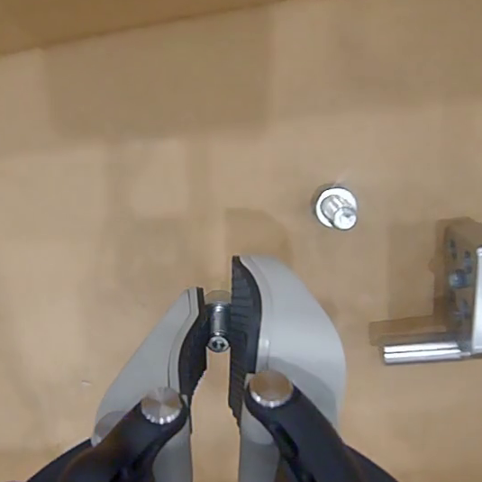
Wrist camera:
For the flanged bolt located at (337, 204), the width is 1.2 cm.
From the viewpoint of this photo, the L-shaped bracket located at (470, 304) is 12.4 cm away.
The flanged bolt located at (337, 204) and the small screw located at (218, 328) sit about 5.1 cm from each other.
